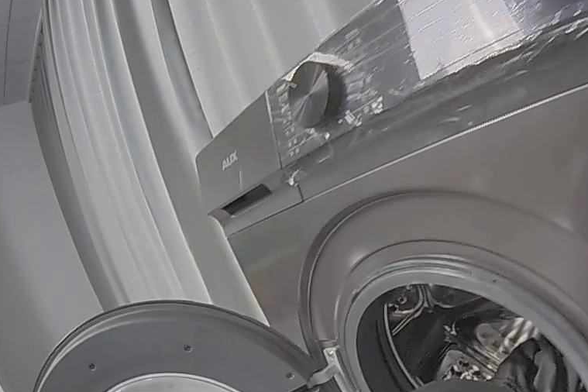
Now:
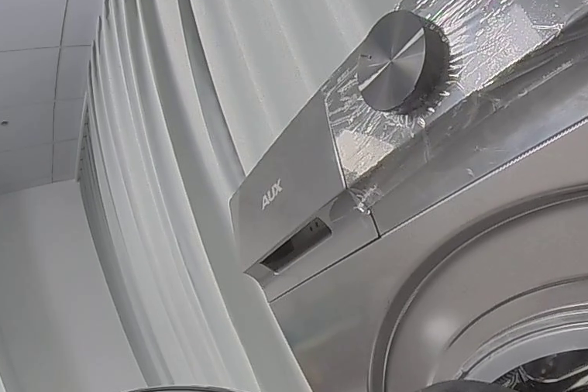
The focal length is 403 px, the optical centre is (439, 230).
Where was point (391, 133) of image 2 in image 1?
[309, 138]
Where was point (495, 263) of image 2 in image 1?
[374, 225]
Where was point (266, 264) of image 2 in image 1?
[225, 210]
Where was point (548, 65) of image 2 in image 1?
[400, 114]
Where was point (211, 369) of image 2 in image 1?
[164, 284]
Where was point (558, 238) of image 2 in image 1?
[408, 215]
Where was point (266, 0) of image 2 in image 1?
out of view
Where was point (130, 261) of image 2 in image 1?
[87, 186]
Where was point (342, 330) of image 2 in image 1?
[280, 261]
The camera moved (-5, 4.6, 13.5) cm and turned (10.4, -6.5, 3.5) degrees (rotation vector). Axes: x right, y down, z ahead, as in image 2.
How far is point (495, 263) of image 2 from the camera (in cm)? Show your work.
Same point in image 1: (374, 225)
Lens distortion: small
Without the rotation = (374, 225) rotated by (-10.4, 6.5, -3.5) degrees = (422, 301)
Disparity in x = 422 − 495 = -73 px
Pixels from centre = 422 − 439 = -17 px
Depth = (focal length × move right − pixels from centre × move ahead) ÷ disparity = (403 × (-5) − (-17) × 13.5) ÷ (-73) = (-2015 − (-229.5)) ÷ (-73) = -1785.5 ÷ (-73) = 24.5 cm
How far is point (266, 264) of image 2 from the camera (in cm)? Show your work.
Same point in image 1: (225, 210)
Lens distortion: too large to triangulate
Depth by eye ≈ 37.8 cm
